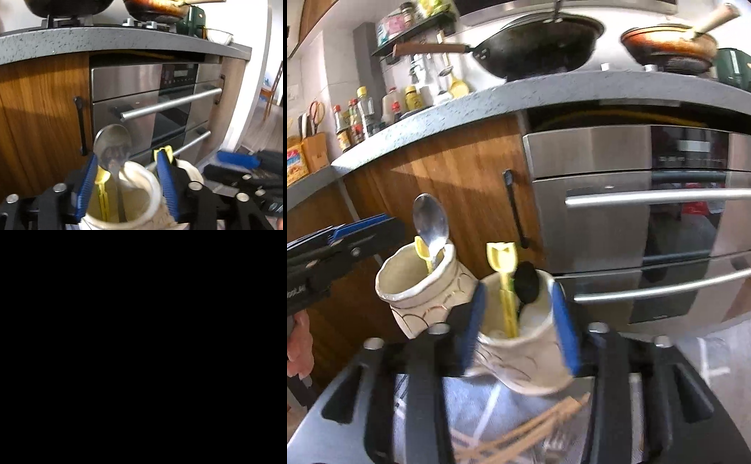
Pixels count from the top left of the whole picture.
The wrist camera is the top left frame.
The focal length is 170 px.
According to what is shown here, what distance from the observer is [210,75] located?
63.9 cm

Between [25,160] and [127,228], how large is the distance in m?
0.305

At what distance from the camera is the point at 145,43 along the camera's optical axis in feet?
1.112

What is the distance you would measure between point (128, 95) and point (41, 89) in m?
0.212

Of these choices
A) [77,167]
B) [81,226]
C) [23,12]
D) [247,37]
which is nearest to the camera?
[81,226]

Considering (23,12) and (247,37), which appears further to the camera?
(247,37)

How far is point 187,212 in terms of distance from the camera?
0.066 metres

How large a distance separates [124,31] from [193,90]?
38.7cm

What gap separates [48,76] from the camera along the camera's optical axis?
0.267 meters

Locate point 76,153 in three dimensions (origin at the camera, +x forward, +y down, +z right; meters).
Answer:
(0.379, 0.095, -0.160)

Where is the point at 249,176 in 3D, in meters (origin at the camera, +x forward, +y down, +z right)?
(0.129, 0.060, 0.106)

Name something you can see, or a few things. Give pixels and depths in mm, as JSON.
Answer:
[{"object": "bench", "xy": [47, 44], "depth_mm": 217}, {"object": "steel oven", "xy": [155, 98], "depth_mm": 477}, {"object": "metal spoon", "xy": [113, 149], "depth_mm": 157}, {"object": "wooden cabinet", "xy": [1, 109], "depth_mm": 225}]

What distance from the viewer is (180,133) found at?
664mm

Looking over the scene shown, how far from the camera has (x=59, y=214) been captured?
57 millimetres

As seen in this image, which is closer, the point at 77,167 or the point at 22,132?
the point at 22,132

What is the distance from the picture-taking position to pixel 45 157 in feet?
1.070

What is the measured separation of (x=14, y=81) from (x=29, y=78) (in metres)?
0.031

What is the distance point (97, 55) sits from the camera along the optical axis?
36.9 centimetres
